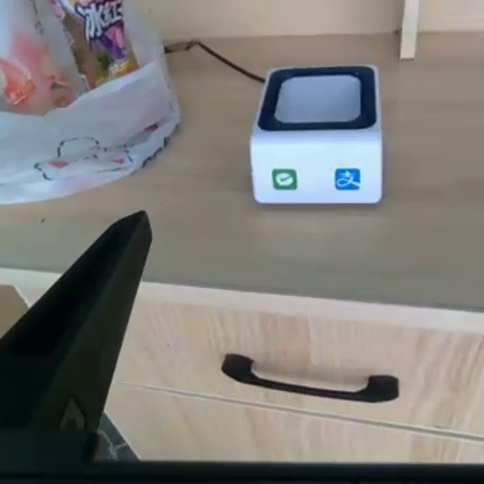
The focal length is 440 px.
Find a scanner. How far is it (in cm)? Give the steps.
Location: (317, 135)
Endpoints: (252, 134), (381, 134)
Size in the image = 381 - 252 = 129 px
Actual size ≈ 9.6 cm
Depth = focal length × actual size / size in the image = 440 × 9.6 / 129 = 32.7 cm
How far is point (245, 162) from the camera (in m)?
0.42
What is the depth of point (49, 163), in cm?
36.1
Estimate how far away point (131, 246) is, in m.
0.11
